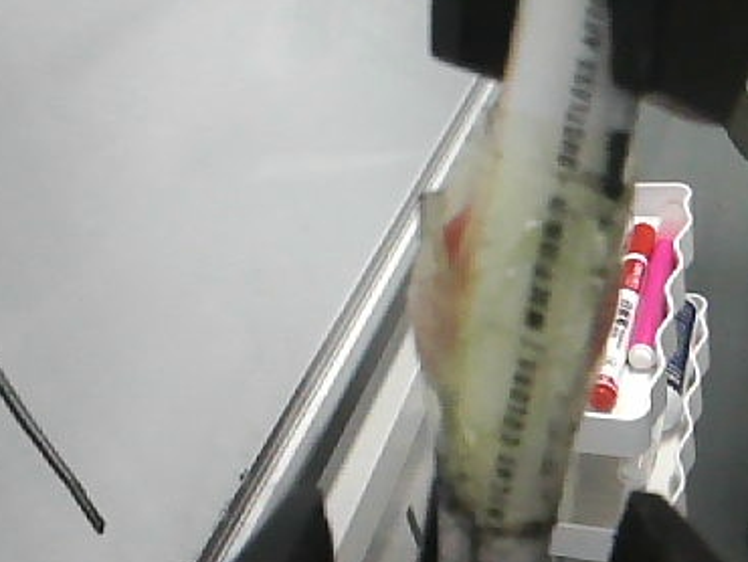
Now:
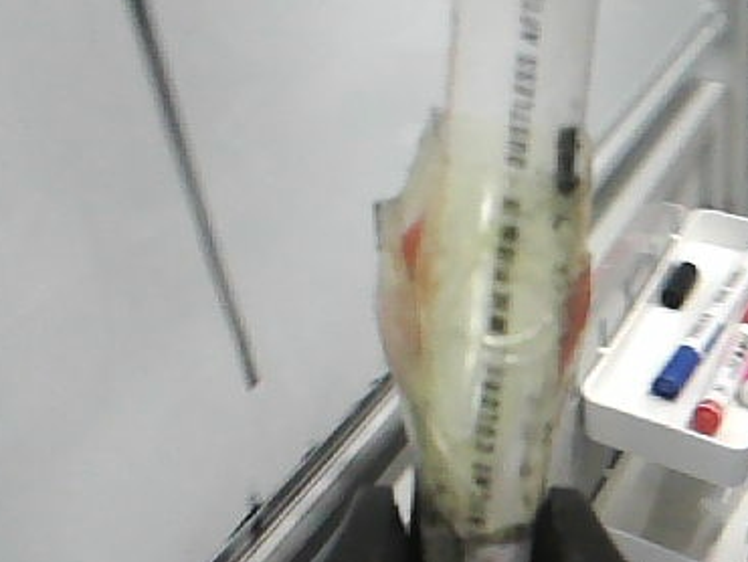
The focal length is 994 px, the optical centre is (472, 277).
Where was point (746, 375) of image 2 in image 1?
[631, 340]
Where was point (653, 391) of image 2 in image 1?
hidden
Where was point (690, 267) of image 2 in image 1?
hidden
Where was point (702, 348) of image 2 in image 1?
hidden
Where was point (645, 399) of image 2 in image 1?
hidden
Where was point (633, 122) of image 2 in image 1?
[473, 126]
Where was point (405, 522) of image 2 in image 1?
on the gripper
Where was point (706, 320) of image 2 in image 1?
hidden
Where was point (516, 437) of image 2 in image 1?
moved
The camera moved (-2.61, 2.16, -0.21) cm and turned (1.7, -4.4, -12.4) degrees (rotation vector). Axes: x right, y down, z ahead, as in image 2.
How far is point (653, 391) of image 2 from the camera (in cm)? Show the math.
Same point in image 1: hidden, so can't triangulate
Depth: about 50.4 cm
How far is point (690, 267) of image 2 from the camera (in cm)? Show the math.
Same point in image 1: hidden, so can't triangulate
Depth: about 58.0 cm
